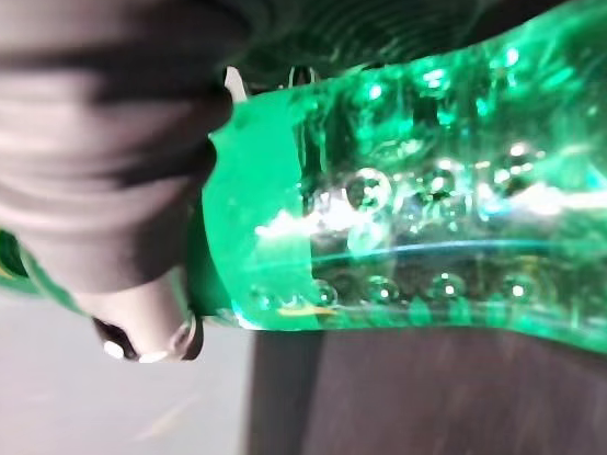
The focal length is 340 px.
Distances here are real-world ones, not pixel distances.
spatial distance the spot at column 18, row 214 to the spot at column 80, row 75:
4.7 centimetres
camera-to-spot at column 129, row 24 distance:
6.7 centimetres
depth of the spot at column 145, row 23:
6.9 centimetres
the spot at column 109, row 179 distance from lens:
8.5 centimetres
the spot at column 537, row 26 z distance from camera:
9.2 centimetres
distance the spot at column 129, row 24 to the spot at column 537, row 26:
9.3 centimetres
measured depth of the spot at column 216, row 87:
7.8 centimetres
